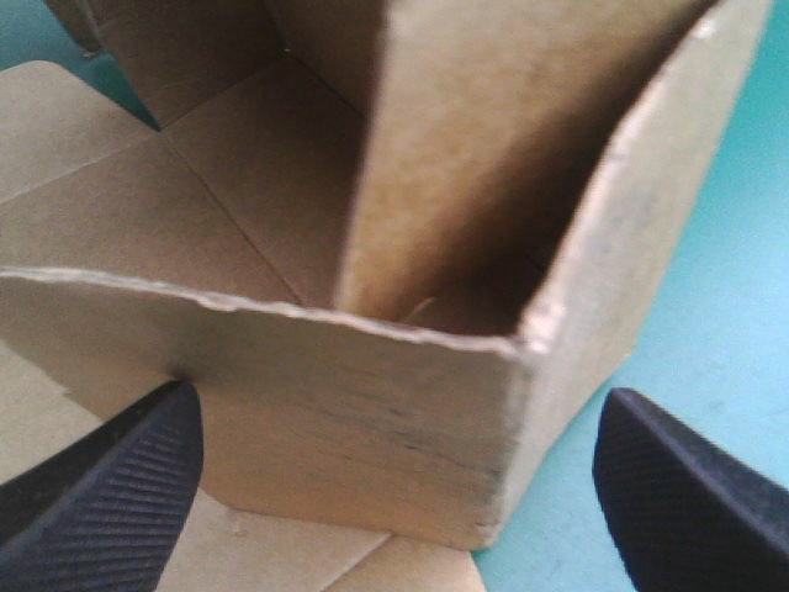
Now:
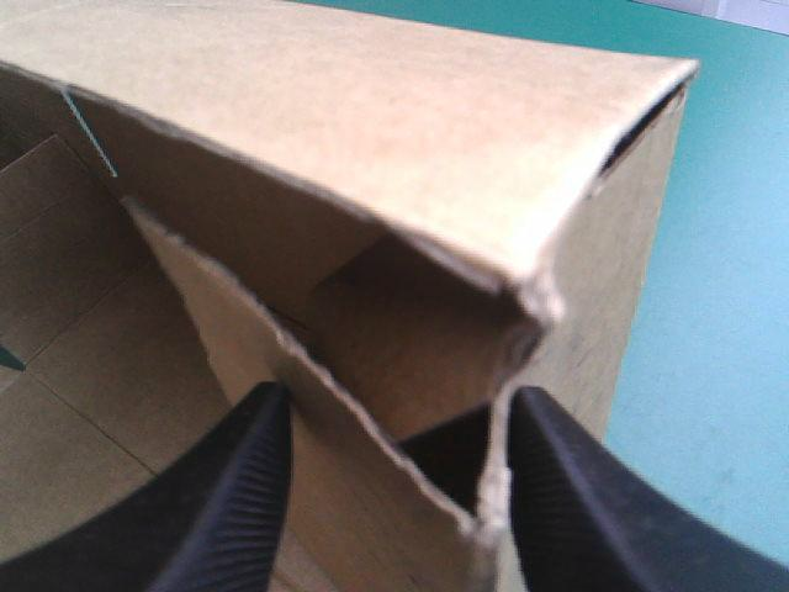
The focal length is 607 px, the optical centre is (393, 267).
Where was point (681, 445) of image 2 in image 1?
[673, 371]
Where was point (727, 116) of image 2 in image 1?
out of view
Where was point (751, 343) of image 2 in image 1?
[771, 302]
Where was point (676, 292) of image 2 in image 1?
[712, 241]
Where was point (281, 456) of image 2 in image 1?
on the gripper
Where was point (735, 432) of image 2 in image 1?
[729, 373]
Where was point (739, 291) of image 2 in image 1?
[775, 255]
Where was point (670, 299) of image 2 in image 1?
[705, 245]
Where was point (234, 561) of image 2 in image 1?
on the gripper
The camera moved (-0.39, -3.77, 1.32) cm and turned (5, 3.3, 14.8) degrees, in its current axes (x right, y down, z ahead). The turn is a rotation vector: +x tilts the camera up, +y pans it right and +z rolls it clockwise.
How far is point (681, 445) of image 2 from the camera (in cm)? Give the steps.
Same point in image 1: (673, 371)
Lens distortion: small
With the camera's turn undone = (673, 371) rotated by (-5, -3.3, -14.8) degrees = (659, 352)
Shift in y = 352 − 445 = -93 px
Pixels from centre = 352 − 267 = 85 px
Depth = (focal length × move down − pixels from centre × move ahead) ÷ shift = (607 × (-3.77) − 85 × 1.32) ÷ (-93) = (-2288.39 − 112.2) ÷ (-93) = -2400.59 ÷ (-93) = 25.8 cm
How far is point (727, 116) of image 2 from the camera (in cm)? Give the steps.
Same point in image 1: out of view, so can't triangulate
Depth by eye ≈ 39.7 cm
